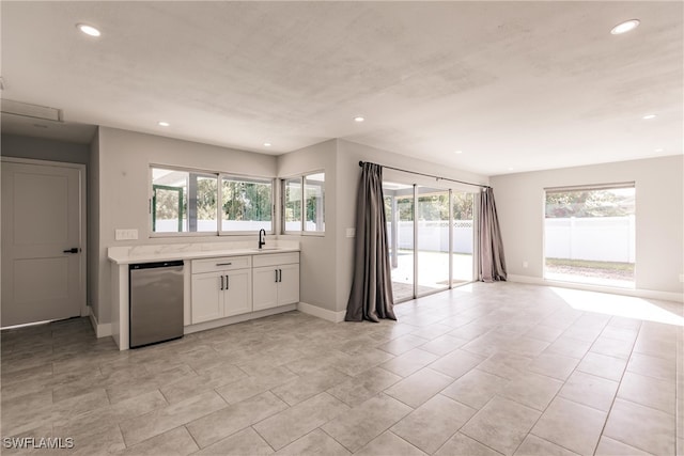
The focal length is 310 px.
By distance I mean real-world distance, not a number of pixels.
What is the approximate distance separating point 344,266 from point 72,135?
3.99 m

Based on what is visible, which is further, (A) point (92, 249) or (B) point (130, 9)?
(A) point (92, 249)

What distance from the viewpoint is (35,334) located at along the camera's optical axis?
3.83 metres

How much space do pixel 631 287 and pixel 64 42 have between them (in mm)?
8514

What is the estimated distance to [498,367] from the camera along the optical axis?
2.90 meters

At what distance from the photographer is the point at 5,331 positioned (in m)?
3.96

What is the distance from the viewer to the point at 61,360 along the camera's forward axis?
309cm

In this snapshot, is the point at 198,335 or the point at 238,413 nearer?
the point at 238,413

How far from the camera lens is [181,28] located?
1913 mm

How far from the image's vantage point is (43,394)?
2.45 m

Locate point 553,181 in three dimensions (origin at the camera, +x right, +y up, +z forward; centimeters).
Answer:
(454, 101, 675)

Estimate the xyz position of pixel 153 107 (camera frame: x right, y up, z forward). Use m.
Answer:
(-1.91, 1.22, 3.17)

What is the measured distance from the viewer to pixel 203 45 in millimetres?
2098

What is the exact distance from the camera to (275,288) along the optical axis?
4.61 meters

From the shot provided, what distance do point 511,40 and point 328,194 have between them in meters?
2.84

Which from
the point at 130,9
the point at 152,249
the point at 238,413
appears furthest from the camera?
the point at 152,249

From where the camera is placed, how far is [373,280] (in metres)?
4.45

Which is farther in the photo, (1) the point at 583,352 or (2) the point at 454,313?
(2) the point at 454,313

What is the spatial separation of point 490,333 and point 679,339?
2.06 metres

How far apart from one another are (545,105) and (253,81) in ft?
9.29

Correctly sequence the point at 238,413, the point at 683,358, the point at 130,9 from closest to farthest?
the point at 130,9
the point at 238,413
the point at 683,358

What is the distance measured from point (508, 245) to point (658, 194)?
2699 mm

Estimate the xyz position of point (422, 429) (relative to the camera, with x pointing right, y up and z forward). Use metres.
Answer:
(0.52, -1.30, 2.02)
